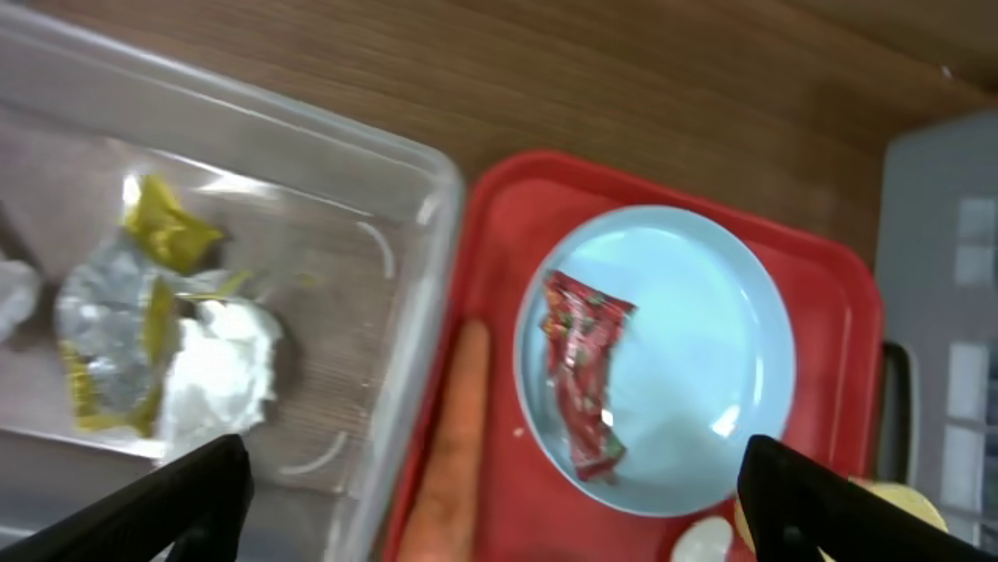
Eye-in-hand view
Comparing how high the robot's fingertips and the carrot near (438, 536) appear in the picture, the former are higher.
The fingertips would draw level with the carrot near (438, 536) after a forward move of 98 mm.
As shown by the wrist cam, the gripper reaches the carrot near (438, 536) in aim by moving down.
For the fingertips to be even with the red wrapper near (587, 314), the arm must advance 181 mm.
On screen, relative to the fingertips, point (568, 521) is lower.
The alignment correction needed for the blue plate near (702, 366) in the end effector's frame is 132 mm to the right and 120 mm down.
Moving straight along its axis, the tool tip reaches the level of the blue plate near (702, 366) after 200 mm.
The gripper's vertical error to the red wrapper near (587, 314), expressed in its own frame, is 71 mm down.
